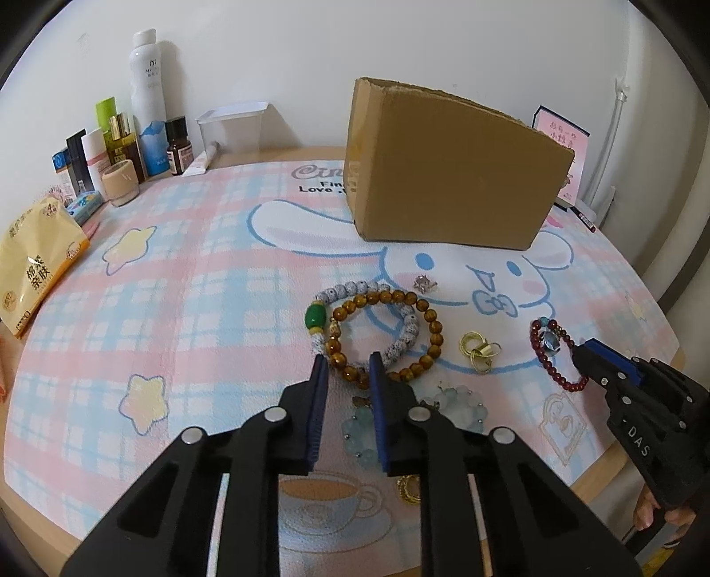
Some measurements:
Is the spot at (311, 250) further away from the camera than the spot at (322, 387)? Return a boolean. true
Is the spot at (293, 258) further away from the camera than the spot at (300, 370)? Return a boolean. true
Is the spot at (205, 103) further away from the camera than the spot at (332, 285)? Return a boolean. true
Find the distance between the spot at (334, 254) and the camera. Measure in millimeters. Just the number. 197
